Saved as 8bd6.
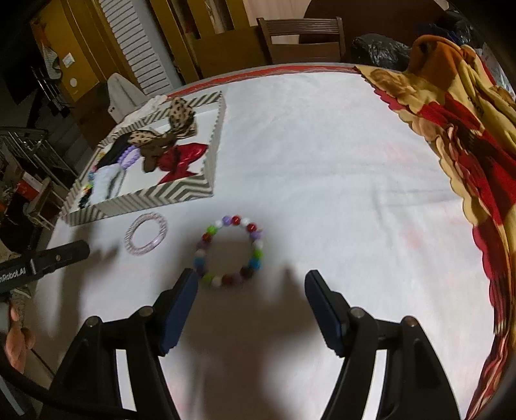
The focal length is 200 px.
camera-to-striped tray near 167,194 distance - 0.21 metres
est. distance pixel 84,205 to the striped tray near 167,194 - 0.24 metres
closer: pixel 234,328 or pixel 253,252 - pixel 234,328
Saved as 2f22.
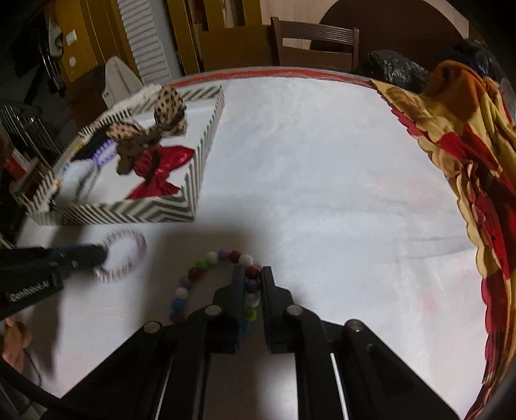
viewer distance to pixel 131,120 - 0.29 metres
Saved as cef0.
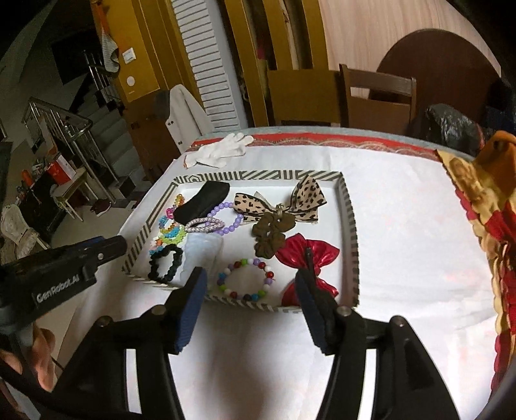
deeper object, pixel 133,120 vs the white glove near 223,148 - pixel 133,120
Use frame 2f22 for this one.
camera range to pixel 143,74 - 0.76 metres
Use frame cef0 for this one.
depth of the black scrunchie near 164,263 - 0.29 metres
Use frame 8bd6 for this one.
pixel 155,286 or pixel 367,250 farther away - pixel 155,286
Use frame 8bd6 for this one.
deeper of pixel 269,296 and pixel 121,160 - pixel 121,160
